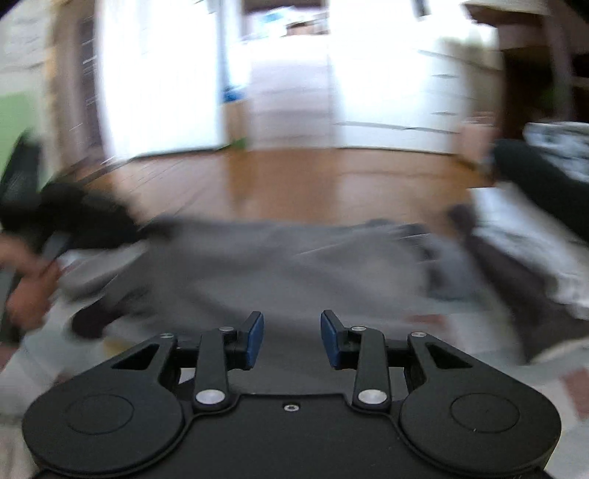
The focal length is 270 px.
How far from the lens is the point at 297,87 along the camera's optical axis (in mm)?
1203

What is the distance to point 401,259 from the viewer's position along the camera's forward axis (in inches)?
12.89

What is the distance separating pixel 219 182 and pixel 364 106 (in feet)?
3.117

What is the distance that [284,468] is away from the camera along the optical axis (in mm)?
37

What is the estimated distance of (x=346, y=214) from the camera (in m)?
0.522

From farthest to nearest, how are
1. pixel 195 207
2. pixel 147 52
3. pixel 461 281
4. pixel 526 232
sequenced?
pixel 147 52
pixel 195 207
pixel 461 281
pixel 526 232

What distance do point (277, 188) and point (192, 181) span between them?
28.6cm

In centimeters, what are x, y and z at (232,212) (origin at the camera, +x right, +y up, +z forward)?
(-11.5, 8.3, 53.7)

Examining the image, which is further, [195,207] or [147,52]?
[147,52]

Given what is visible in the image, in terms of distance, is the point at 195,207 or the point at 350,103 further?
the point at 350,103

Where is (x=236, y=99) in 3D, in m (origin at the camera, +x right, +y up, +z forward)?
(-0.308, 0.876, 1.359)

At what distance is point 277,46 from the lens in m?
1.099

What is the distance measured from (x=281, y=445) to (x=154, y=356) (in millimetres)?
49

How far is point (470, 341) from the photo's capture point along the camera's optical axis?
0.238 metres

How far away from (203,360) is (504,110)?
4.225ft

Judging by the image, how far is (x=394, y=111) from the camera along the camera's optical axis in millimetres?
1221

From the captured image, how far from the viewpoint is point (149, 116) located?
1460mm
